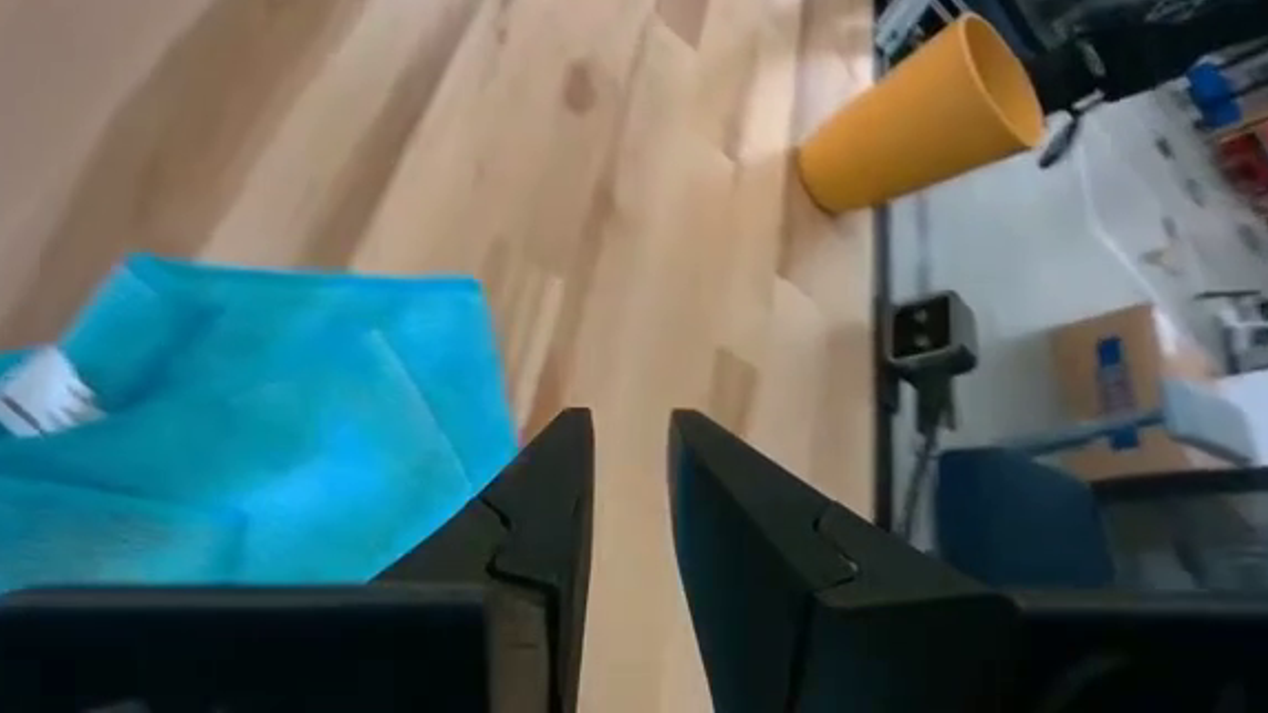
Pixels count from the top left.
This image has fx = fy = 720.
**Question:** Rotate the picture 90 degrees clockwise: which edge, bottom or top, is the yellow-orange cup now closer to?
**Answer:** Bottom.

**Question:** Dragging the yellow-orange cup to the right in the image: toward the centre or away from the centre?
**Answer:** Away from the centre.

